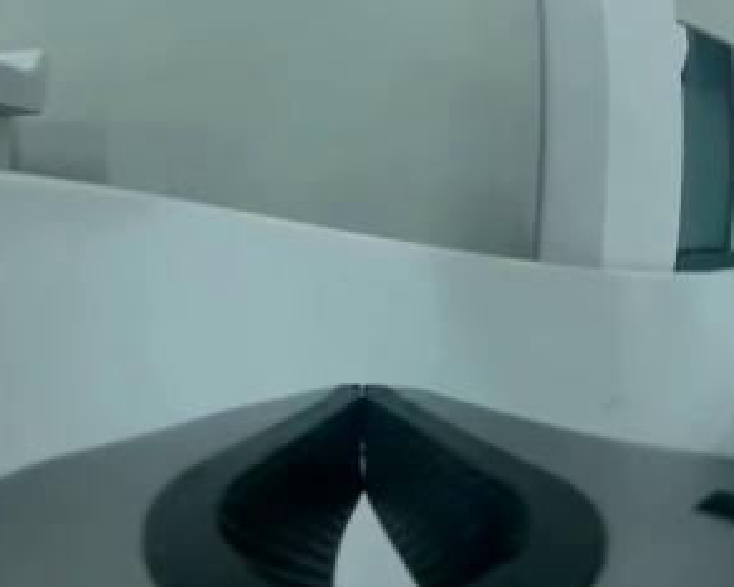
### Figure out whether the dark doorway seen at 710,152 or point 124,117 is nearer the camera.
point 124,117

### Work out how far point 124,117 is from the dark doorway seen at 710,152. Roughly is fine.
146cm

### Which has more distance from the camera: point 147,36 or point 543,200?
point 543,200

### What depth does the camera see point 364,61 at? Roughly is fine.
58cm

